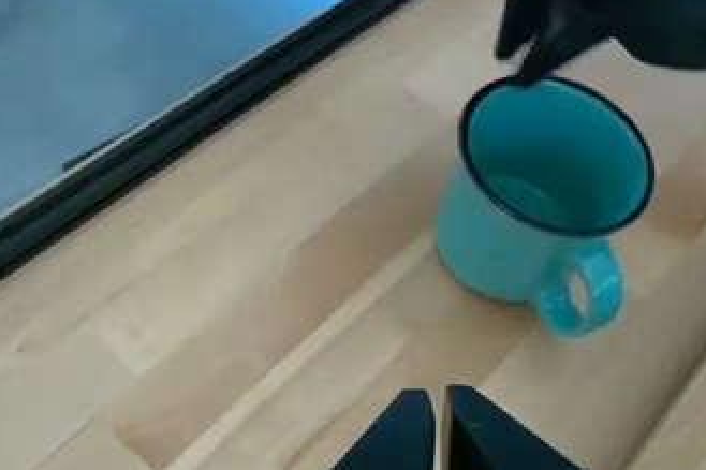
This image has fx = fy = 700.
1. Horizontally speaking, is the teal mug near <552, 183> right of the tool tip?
Yes.
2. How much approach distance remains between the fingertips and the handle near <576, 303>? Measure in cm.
Approx. 26.7 cm.
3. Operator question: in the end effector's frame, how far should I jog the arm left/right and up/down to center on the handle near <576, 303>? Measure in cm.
Right: 10.1 cm; down: 7.9 cm.
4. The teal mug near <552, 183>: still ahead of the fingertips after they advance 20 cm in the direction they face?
Yes.
